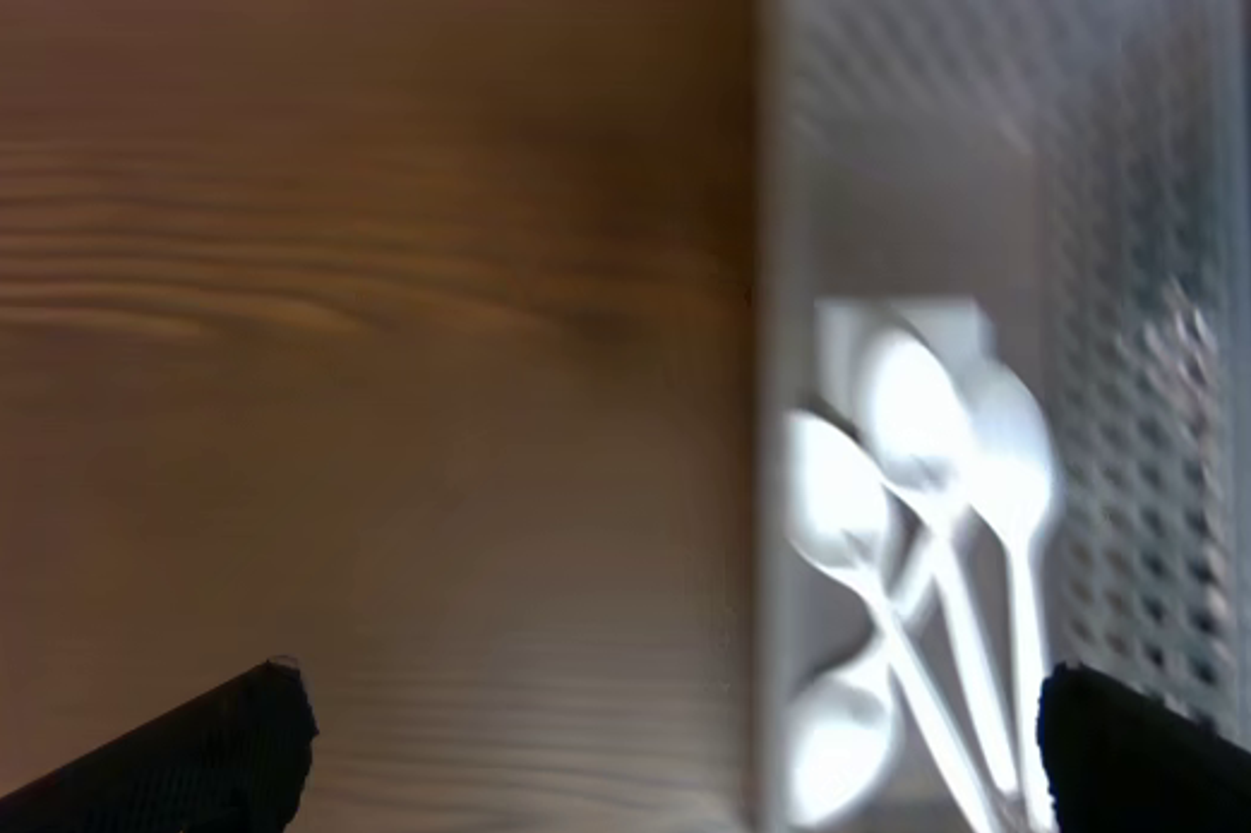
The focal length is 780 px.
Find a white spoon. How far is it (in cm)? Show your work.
Position in the image: (913, 409)
Endpoints: (893, 329), (1009, 795)
Size in the image = √((1009 − 893)² + (795 − 329)²) = 480 px
True size ≈ 17.8 cm
Depth = focal length × true size ÷ size in the image = 780 × 17.8 ÷ 480 = 28.9 cm
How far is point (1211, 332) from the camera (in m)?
0.242
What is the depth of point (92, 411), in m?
0.294
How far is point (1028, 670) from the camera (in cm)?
28.8
